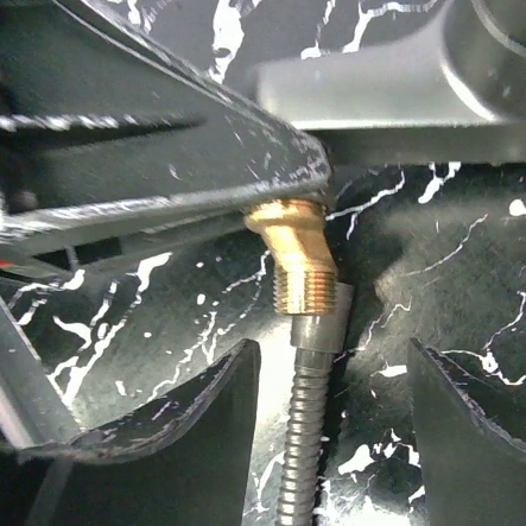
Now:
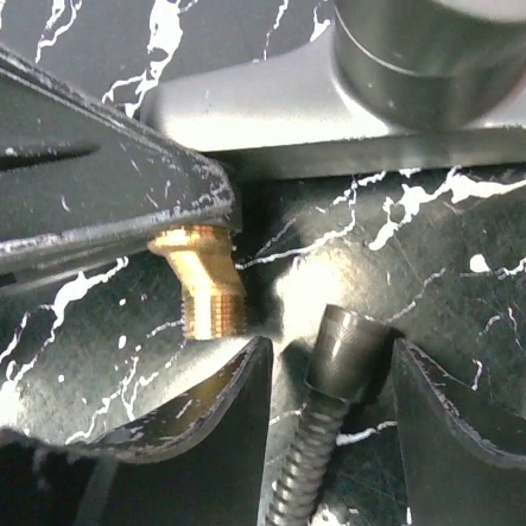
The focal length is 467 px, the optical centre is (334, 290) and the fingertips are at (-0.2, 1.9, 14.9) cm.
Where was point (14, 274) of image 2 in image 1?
[121, 243]
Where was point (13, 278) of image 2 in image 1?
[119, 248]
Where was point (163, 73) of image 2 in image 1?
[229, 67]
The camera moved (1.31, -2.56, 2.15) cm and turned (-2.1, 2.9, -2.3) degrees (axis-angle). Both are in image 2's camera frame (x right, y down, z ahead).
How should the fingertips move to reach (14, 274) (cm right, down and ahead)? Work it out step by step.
In image 1: (121, 243)
Lens distortion: small
With the camera's turn undone = (121, 243) rotated by (2.1, -2.9, 2.3) degrees = (93, 215)
Disparity in x = 93 - 14 = 79 px
Pixels from centre = 93 - 334 = -241 px
Depth = (focal length · move right - pixels from centre · move ahead) / disparity = (467 · 1.31 - (-241) · 2.15) / 79 = (611.77 - (-518.15)) / 79 = 1129.92 / 79 = 14.3 cm
Right of the camera = (x - centre x) · depth / focal length = (14 - 334) · 14.3 / 467 = -9.8 cm
Down from the camera = (y - centre y) · depth / focal length = (274 - 290) · 14.3 / 467 = -0.5 cm
From the fingertips = (right, down, depth) - fingertips = (-9.8, -0.5, 14.3) - (-0.2, 1.9, 14.9) = (-9.6, -2.4, -0.6) cm
Is that point where the fingertips would close? no
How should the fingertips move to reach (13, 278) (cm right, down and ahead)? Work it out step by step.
In image 1: (119, 248)
Lens distortion: small
With the camera's turn undone = (119, 248) rotated by (2.1, -2.9, 2.3) degrees = (91, 220)
Disparity in x = 91 - 13 = 78 px
Pixels from centre = 91 - 334 = -243 px
Depth = (focal length · move right - pixels from centre · move ahead) / disparity = (467 · 1.31 - (-243) · 2.15) / 78 = (611.77 - (-522.45)) / 78 = 1134.22 / 78 = 14.5 cm
Right of the camera = (x - centre x) · depth / focal length = (13 - 334) · 14.5 / 467 = -10.0 cm
Down from the camera = (y - centre y) · depth / focal length = (278 - 290) · 14.5 / 467 = -0.4 cm
From the fingertips = (right, down, depth) - fingertips = (-10.0, -0.4, 14.5) - (-0.2, 1.9, 14.9) = (-9.8, -2.3, -0.4) cm
Is that point where the fingertips would close? no
